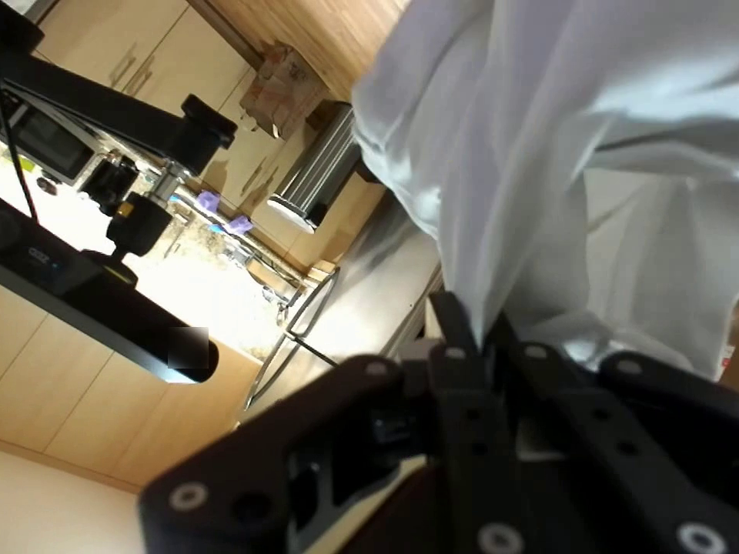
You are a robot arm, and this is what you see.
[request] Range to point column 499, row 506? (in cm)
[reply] 7.4 cm
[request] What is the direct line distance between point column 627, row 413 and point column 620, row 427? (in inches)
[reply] 0.2 in
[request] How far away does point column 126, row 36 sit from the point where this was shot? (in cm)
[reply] 238.7 cm
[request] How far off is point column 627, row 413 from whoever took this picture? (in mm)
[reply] 99 mm
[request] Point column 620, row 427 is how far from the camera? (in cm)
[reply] 9.5 cm
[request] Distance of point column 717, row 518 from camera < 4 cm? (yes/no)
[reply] no
